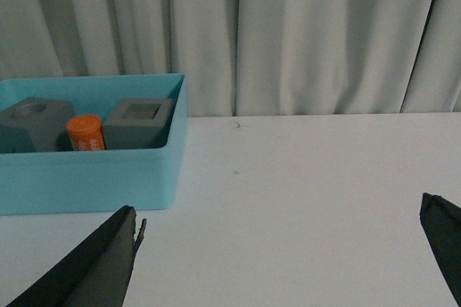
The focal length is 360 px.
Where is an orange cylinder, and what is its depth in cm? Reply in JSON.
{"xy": [84, 128], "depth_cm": 49.2}
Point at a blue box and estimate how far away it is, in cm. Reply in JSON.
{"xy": [144, 169], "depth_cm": 42.8}
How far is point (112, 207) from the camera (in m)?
0.466
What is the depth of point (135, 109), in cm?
55.1
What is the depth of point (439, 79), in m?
0.647
